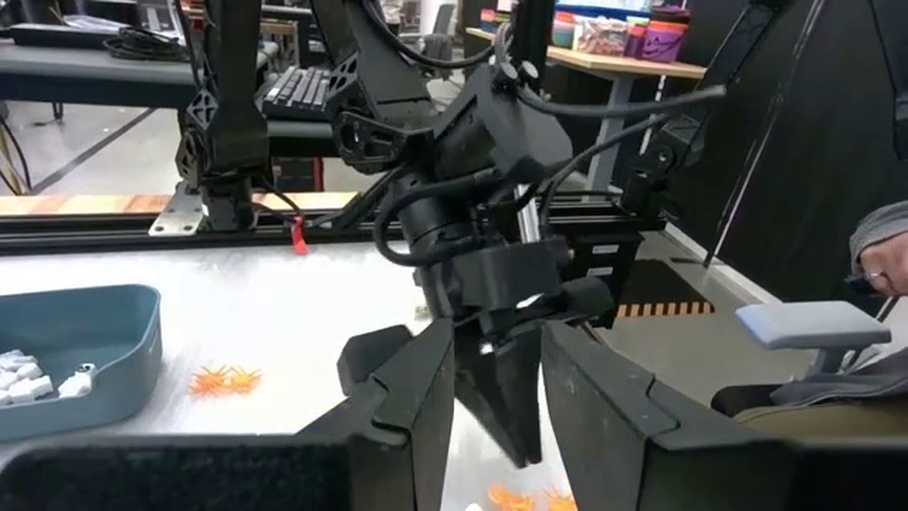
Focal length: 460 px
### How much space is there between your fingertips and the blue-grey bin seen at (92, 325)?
40.4 centimetres

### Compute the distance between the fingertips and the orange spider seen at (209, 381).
33.9 centimetres

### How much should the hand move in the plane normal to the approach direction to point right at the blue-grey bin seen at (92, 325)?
left: 30.8 centimetres and down: 12.1 centimetres

